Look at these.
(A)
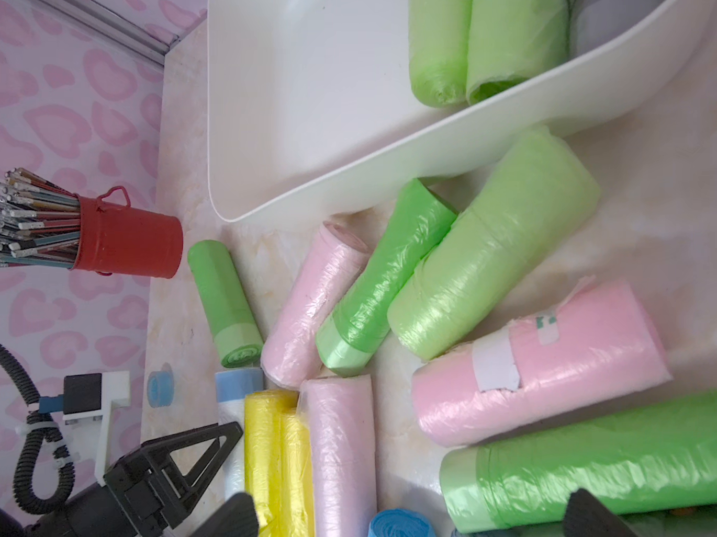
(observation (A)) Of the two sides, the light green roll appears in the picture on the right.
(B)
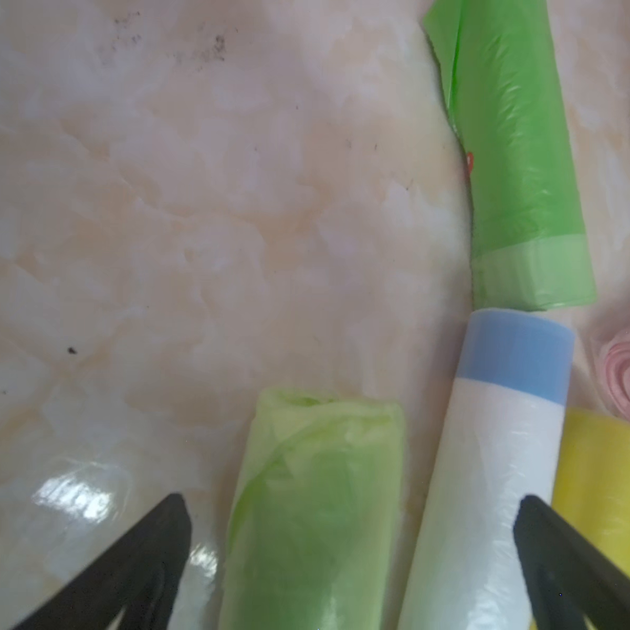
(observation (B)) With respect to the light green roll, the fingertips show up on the left side of the frame.
